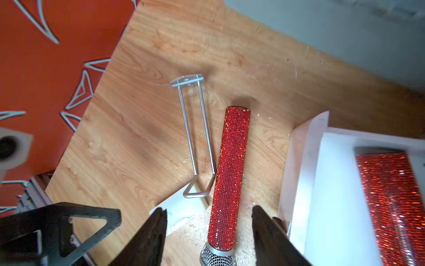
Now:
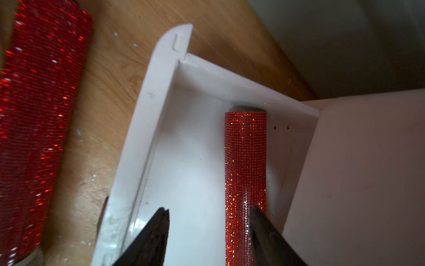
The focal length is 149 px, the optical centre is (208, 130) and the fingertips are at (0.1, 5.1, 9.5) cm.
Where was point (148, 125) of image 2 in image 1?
[310, 172]
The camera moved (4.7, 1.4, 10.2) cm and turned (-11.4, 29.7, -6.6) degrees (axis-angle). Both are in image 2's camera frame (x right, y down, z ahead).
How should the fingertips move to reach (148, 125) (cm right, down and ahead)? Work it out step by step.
In image 1: (310, 172)
Lens distortion: small
Corrected for the turn = (310, 172) rotated by (11.4, -29.7, 6.6) degrees = (216, 142)
Disparity in x = 216 - 148 = 68 px
Pixels from centre = 216 - 208 = 8 px
Depth = (focal length * move right - pixels from centre * move ahead) / disparity = (149 * 4.7 - 8 * 10.2) / 68 = (700.3 - 81.6) / 68 = 618.7 / 68 = 9.1 cm
Right of the camera = (x - centre x) * depth / focal length = (148 - 208) * 9.1 / 149 = -3.7 cm
Down from the camera = (y - centre y) * depth / focal length = (125 - 130) * 9.1 / 149 = -0.3 cm
Offset = (right, down, depth) - fingertips = (-3.7, -0.3, 9.1) - (0.1, 5.1, 9.5) = (-3.8, -5.4, -0.4) cm
Between the fingers? no
